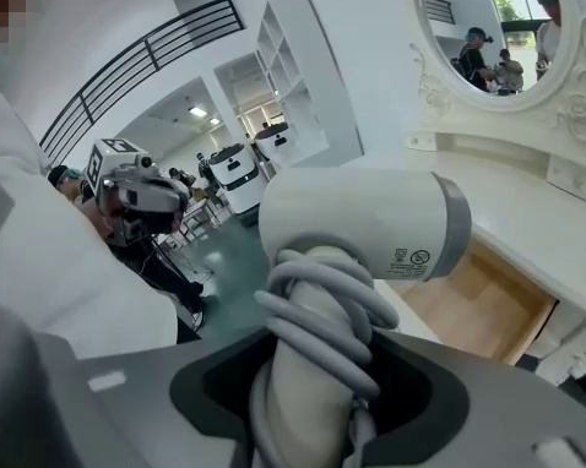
dryer (x, y) = (357, 221)
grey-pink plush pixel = No grey-pink plush visible.
3D distance between the drawer at (479, 301) and the spot at pixel (234, 181) = 2.60 m.
the spot at pixel (205, 112) camera range = 3.88 m.
